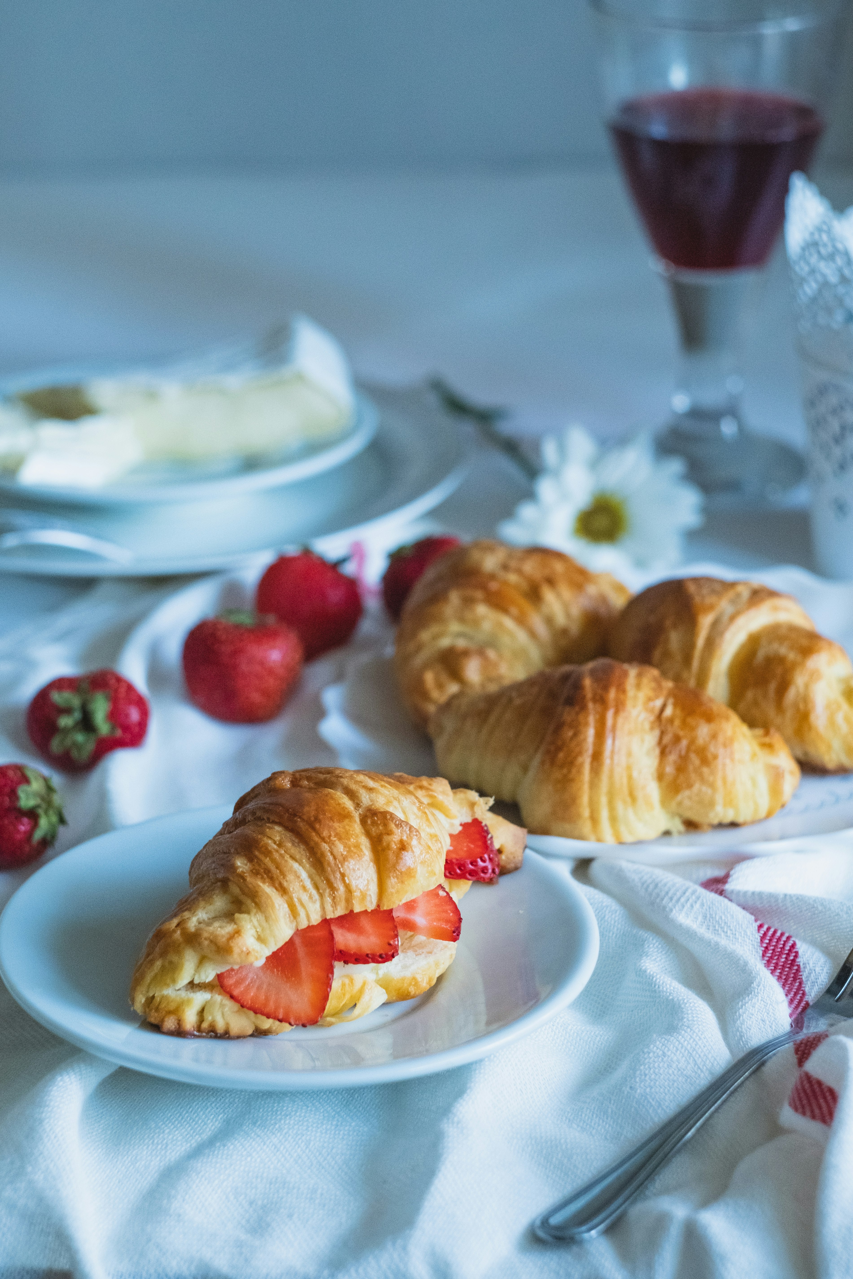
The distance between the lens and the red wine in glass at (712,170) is 913 millimetres.
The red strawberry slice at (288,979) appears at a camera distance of 555 millimetres.
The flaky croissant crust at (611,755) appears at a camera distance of 660 millimetres.
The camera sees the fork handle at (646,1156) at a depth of 535 millimetres.
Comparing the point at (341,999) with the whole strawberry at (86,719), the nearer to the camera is the point at (341,999).
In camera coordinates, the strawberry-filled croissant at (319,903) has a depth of 559 millimetres.
